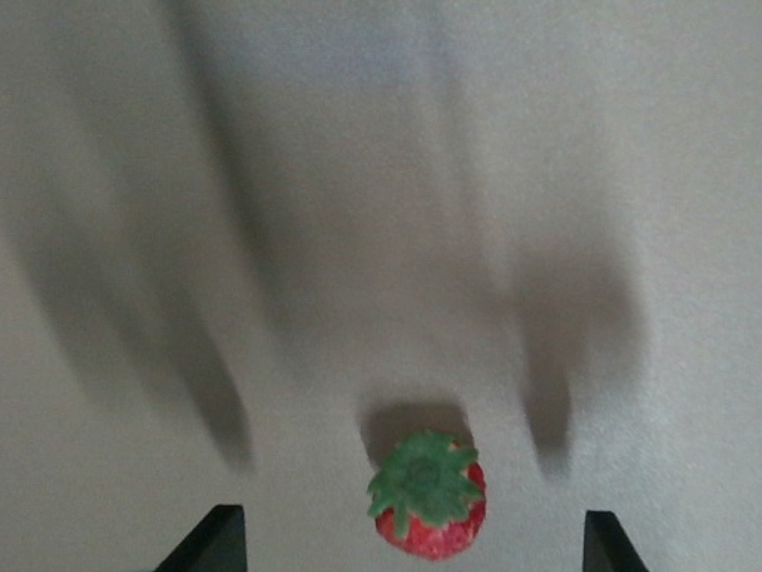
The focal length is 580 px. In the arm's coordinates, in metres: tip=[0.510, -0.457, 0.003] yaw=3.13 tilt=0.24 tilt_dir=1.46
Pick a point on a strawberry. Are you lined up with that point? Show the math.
Strawberry: at (428, 494)
Spot straight below the gripper: (415, 542)
Gap right in the image ≈ 0.004 m
Gap up in the image ≈ 0.018 m
Image right, in the arm's axes = (cos(yaw), sin(yaw)) = (cos(3.13), sin(3.13)) = (-1.000, 0.012)
Image up, in the arm's axes = (-sin(yaw), cos(yaw)) = (-0.012, -1.000)
Move = gap right × image right + gap up × image up = 0.004 × (-1.000, 0.012) + 0.018 × (-0.012, -1.000) = (-0.004, -0.018) m
Goal = tip + move = (0.510, -0.457) + (-0.004, -0.018) = (0.506, -0.475) m
Length of the move = √((-0.004)² + (-0.018)²) = 0.018 m
Lined up (within 0.02 m)? 0.018 < 0.02, so yes
